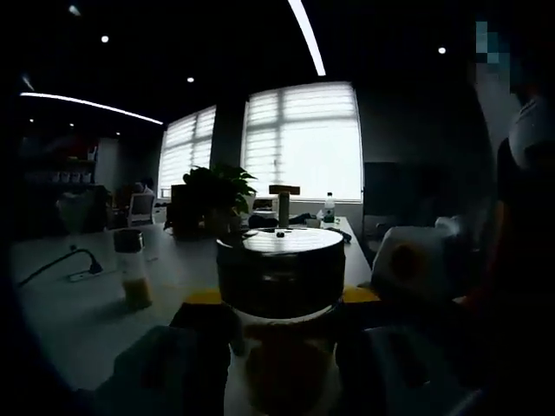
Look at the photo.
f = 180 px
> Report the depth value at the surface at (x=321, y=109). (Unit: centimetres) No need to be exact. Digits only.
231
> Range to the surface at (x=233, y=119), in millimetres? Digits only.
2670
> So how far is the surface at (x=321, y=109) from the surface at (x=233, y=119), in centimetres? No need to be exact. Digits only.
141
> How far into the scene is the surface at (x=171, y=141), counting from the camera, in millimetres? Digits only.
3293
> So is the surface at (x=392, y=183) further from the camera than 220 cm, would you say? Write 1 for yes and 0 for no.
0
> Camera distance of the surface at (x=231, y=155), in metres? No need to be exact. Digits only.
2.67
